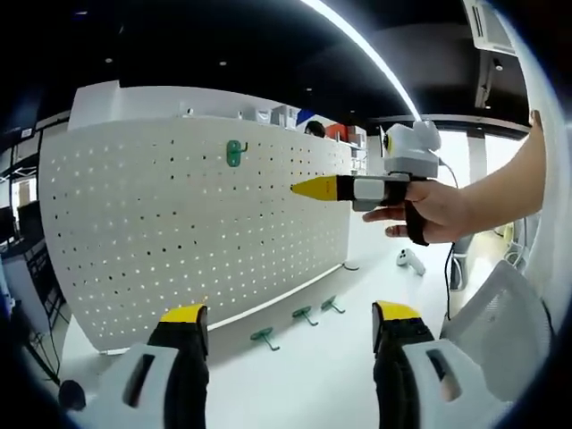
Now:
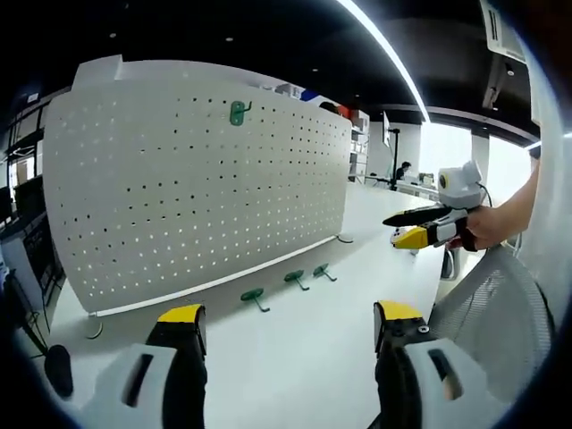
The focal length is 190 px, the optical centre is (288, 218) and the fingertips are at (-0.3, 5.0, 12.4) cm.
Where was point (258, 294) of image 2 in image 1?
[268, 333]
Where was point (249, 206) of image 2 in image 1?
[252, 245]
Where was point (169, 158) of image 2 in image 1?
[167, 204]
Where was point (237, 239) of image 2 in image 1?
[243, 279]
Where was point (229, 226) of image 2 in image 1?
[234, 268]
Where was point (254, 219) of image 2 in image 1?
[258, 258]
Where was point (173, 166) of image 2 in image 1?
[173, 211]
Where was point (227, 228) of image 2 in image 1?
[232, 270]
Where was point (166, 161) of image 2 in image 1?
[164, 206]
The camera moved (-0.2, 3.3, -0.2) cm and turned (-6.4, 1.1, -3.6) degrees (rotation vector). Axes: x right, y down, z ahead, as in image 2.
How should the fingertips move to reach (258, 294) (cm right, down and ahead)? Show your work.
Match in image 1: (268, 333)
Lens distortion: too large to triangulate
Depth ≈ 32.3 cm
Right of the camera ≈ -5.3 cm
Down from the camera ≈ 14.0 cm
From the fingertips = (right, down, depth) - fingertips = (-5.3, 14.0, 32.3) - (-0.3, 5.0, 12.4) = (-5.0, 9.0, 19.9) cm
Between the fingers? no
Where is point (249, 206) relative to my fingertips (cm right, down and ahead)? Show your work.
Match in image 1: (252, 245)
Lens distortion: too large to triangulate
Depth ≈ 35.0 cm
Right of the camera = (x - centre x) × depth / focal length = (249 - 288) × 35.0 / 190 = -7.2 cm
Down from the camera = (y - centre y) × depth / focal length = (206 - 218) × 35.0 / 190 = -2.2 cm
From the fingertips = (right, down, depth) - fingertips = (-7.2, -2.2, 35.0) - (-0.3, 5.0, 12.4) = (-6.9, -7.2, 22.6) cm
Between the fingers? no
